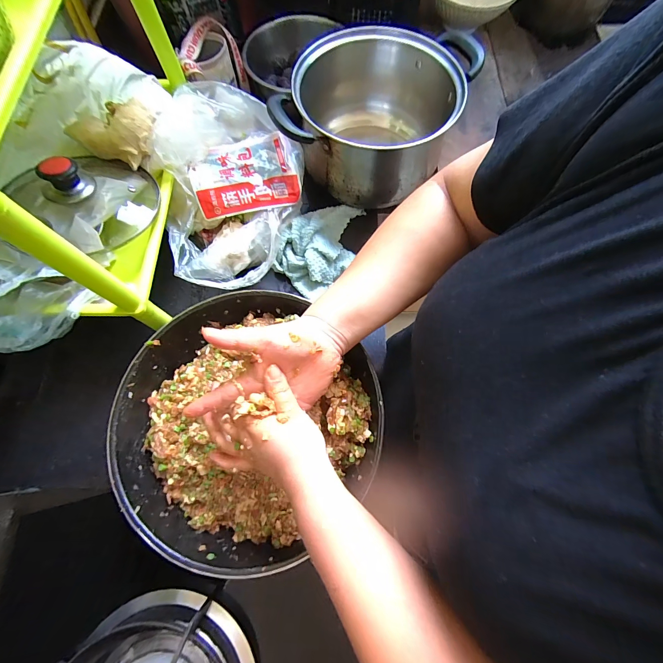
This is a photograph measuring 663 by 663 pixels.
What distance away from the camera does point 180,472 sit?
13.77 inches

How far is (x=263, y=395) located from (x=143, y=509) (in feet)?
0.686

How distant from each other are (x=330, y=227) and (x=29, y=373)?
19.80 inches

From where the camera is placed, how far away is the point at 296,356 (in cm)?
28.0

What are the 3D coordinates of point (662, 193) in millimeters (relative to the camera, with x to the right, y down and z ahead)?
(148, -62, 136)

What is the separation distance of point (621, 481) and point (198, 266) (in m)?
0.470

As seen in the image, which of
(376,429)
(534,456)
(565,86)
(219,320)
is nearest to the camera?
(534,456)

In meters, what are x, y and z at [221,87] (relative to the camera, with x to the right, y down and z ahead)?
(-0.166, -0.370, 0.463)

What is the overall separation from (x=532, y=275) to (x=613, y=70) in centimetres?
11.8

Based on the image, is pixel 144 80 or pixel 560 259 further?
pixel 144 80

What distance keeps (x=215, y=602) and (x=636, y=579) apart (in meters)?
0.440

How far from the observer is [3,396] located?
42.9cm

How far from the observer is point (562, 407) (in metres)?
0.152

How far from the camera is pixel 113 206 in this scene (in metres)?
0.402

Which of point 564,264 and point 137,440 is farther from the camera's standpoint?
point 137,440

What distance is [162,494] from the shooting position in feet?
1.200

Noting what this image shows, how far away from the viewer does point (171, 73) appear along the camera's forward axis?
1.608ft

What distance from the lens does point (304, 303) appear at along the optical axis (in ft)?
1.333

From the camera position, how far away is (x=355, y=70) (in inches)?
21.07

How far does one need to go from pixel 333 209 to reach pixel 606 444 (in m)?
0.494

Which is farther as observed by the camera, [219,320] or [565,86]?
[219,320]

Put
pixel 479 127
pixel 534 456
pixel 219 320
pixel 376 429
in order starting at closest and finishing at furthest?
1. pixel 534 456
2. pixel 376 429
3. pixel 219 320
4. pixel 479 127

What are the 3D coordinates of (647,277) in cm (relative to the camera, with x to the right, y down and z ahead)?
(13.9, -2.4, 13.4)
